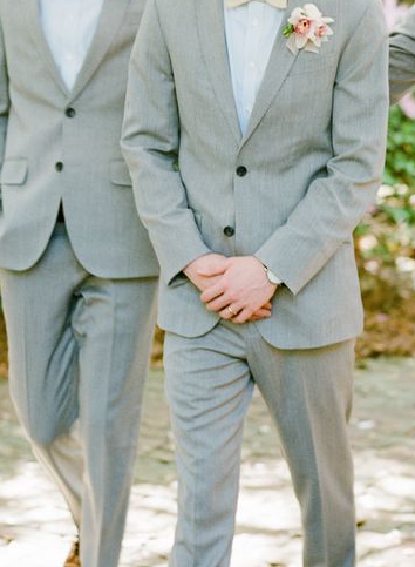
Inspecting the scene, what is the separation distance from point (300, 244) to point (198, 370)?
41cm

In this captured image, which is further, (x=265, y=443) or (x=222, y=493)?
(x=265, y=443)

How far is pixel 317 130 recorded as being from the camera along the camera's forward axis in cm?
382

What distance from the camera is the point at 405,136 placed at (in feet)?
26.6

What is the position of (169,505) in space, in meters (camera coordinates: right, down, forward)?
(-0.14, 0.84, 5.69)

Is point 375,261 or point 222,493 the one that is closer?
point 222,493

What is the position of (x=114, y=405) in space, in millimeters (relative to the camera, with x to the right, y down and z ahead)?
(-263, 343, 4204)

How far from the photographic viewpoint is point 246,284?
12.2 ft

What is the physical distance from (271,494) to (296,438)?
1961mm

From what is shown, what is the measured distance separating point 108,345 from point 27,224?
1.38ft

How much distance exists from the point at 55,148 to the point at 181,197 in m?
0.57

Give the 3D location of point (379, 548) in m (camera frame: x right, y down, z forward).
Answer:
(0.60, 0.92, 5.21)

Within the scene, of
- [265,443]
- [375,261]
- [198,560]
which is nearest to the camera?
[198,560]

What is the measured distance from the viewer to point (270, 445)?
6529 mm

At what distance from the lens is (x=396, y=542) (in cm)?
526

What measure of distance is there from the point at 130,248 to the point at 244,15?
770 millimetres

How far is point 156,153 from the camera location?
3925 millimetres

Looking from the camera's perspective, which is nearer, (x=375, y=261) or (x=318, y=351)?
(x=318, y=351)

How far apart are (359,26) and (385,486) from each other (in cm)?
261

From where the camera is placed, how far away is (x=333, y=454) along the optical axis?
155 inches

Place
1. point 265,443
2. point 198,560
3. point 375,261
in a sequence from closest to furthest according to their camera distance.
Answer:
point 198,560, point 265,443, point 375,261

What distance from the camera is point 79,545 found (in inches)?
186

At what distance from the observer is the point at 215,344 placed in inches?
149
